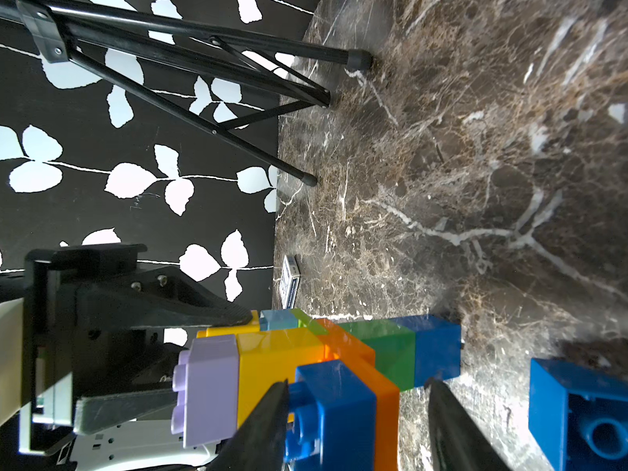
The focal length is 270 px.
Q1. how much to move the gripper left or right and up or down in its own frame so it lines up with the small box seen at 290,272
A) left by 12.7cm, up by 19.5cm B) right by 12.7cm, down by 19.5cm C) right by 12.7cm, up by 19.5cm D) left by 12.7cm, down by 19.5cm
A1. D)

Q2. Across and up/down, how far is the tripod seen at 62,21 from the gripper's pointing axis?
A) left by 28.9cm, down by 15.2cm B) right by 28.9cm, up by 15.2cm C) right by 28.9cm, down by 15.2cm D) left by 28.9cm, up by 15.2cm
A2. D)

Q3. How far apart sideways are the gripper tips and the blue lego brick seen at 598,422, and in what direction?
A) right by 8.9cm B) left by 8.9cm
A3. A)

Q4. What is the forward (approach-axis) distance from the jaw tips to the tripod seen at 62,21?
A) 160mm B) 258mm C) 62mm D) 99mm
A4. B)

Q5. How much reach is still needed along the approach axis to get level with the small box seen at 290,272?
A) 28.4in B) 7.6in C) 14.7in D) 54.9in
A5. C)

